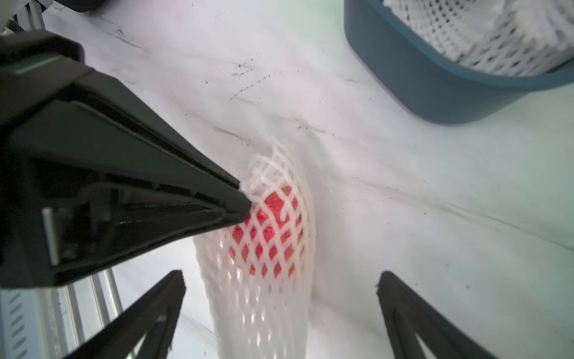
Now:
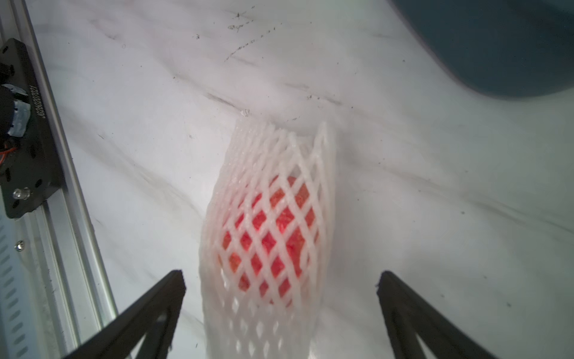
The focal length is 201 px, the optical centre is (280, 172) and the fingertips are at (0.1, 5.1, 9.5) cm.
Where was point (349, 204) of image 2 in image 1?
[336, 212]
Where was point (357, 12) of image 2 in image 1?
[333, 63]
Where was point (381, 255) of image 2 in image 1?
[365, 253]
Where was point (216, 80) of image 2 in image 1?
[221, 116]
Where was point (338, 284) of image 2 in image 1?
[332, 283]
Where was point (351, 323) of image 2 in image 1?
[346, 317]
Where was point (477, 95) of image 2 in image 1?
[426, 123]
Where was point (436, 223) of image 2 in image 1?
[406, 223]
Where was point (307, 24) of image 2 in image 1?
[295, 72]
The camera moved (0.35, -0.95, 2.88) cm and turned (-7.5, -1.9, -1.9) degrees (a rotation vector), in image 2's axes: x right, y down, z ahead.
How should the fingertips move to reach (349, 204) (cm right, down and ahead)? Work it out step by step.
In image 1: (336, 212)
Lens distortion: small
With the camera's turn undone = (336, 212) rotated by (7.5, 1.9, 1.9) degrees = (341, 187)
Disparity in y = 187 - 204 = -17 px
Pixels from centre = 187 - 172 = 15 px
Depth = (focal length · move down - pixels from centre · move ahead) / disparity = (201 · (-0.95) - 15 · 2.88) / (-17) = (-190.95 - 43.2) / (-17) = -234.15 / (-17) = 13.8 cm
Right of the camera ≈ 4.7 cm
Down from the camera ≈ 2.0 cm
From the fingertips = (right, down, depth) - fingertips = (4.7, 2.0, 13.8) - (0.1, 5.1, 9.5) = (4.6, -3.1, 4.3) cm
Would the fingertips close on that exact spot? no
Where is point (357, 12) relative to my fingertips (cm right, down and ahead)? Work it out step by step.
In image 1: (333, 63)
Lens distortion: small
With the camera's turn undone = (333, 63) rotated by (7.5, 1.9, 1.9) degrees = (350, 27)
Disparity in y = 27 - 12 = 15 px
Pixels from centre = 27 - 172 = -145 px
Depth = (focal length · move down - pixels from centre · move ahead) / disparity = (201 · (-0.95) - (-145) · 2.88) / 15 = (-190.95 - (-417.6)) / 15 = 226.65 / 15 = 15.1 cm
Right of the camera ≈ 5.8 cm
Down from the camera ≈ -11.2 cm
From the fingertips = (right, down, depth) - fingertips = (5.8, -11.2, 15.1) - (0.1, 5.1, 9.5) = (5.7, -16.3, 5.6) cm
Would the fingertips close on that exact spot? no
